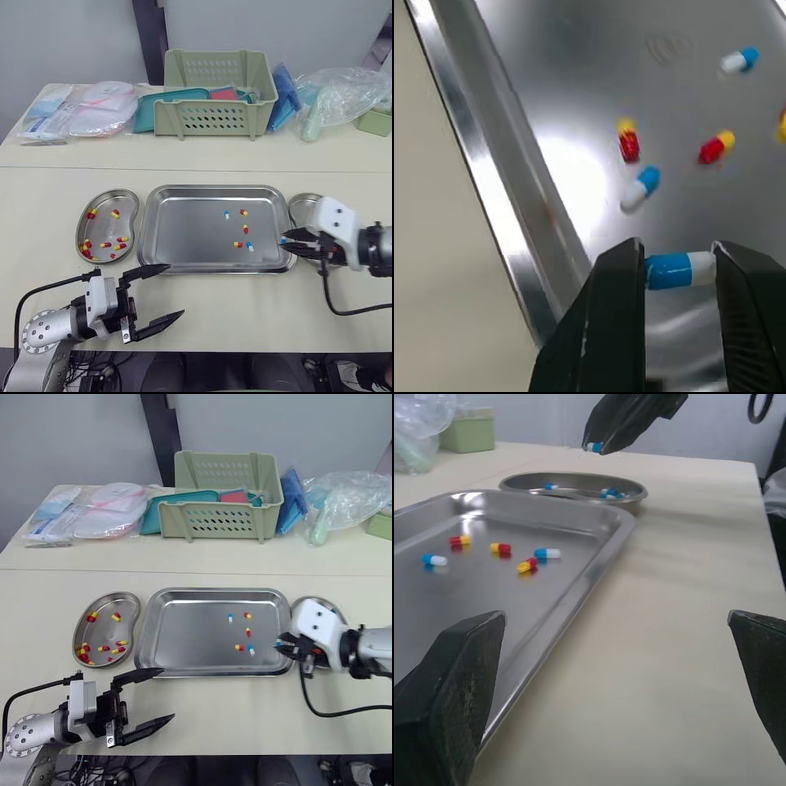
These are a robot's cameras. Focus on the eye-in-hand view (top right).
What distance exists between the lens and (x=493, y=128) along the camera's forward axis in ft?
0.649

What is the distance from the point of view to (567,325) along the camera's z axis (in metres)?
0.071

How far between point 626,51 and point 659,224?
9.8 centimetres

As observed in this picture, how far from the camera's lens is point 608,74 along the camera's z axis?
0.228 m

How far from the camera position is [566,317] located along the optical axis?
73mm

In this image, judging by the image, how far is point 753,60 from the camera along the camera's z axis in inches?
8.96

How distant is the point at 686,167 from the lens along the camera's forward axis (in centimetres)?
20.5

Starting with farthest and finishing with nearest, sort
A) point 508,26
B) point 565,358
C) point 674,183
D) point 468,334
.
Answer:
1. point 508,26
2. point 674,183
3. point 468,334
4. point 565,358

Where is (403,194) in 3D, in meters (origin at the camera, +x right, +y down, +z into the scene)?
(-0.077, 0.000, 0.197)

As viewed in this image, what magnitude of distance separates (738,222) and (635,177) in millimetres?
51

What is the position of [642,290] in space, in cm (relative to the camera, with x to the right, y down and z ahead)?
(0.9, 1.6, 7.5)

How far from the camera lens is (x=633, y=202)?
0.642 feet

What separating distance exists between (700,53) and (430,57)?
0.131 m

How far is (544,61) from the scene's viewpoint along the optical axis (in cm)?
22.9

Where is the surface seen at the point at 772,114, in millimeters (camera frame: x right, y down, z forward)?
(93, -42, 219)

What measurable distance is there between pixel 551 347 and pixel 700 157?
0.156 m

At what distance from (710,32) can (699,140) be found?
0.071 metres

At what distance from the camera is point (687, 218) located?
19.4 centimetres

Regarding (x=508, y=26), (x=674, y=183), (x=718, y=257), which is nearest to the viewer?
(x=718, y=257)

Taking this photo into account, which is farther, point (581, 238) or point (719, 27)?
point (719, 27)

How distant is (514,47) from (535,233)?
0.345 ft

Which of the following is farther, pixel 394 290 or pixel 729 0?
pixel 729 0
